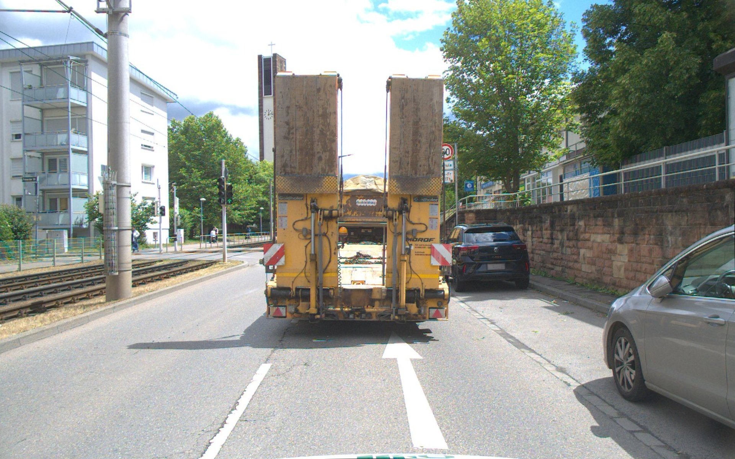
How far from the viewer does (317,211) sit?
27.2ft

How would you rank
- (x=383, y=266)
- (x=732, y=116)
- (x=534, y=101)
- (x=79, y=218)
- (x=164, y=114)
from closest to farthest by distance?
(x=383, y=266) → (x=732, y=116) → (x=534, y=101) → (x=79, y=218) → (x=164, y=114)

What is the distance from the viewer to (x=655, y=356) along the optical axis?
16.7 ft

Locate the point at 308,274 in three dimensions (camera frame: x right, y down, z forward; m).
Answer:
(-0.89, 0.64, 8.52)

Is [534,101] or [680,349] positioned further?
[534,101]

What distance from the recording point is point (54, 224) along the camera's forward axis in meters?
43.0

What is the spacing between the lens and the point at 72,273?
2343 cm

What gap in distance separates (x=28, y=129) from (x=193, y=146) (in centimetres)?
2098

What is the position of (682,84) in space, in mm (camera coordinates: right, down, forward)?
(7294, -3180, 14582)

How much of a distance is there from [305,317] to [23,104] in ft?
151

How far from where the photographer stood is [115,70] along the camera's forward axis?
12.8 m

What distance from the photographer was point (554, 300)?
12390mm

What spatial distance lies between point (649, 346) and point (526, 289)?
964 centimetres

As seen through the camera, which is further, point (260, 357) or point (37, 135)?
point (37, 135)

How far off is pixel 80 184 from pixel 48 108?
250 inches

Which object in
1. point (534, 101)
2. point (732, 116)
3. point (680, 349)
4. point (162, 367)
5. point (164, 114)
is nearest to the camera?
point (680, 349)

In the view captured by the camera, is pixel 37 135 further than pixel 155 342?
Yes

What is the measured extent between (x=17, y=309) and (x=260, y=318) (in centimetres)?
506

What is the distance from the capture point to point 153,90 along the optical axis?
5187 cm

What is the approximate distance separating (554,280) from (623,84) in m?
5.14

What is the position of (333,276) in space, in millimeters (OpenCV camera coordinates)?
(-546, 665, 8441)

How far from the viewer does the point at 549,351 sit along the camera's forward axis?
7641 mm

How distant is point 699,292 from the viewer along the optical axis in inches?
185
